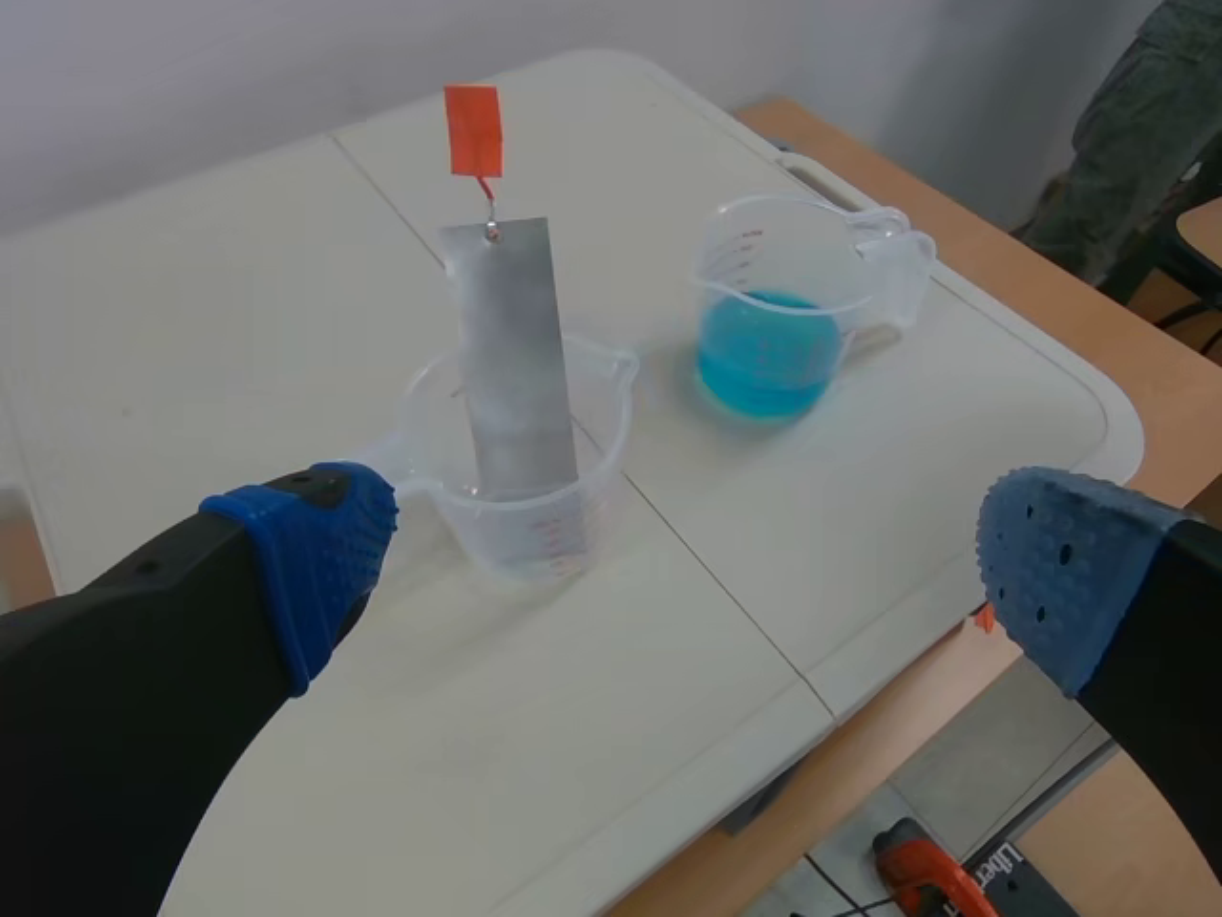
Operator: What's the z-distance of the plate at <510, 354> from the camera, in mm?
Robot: About 319 millimeters from the camera.
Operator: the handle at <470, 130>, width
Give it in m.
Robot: It's about 0.021 meters across.
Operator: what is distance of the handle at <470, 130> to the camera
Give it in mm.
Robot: Roughly 288 millimeters.
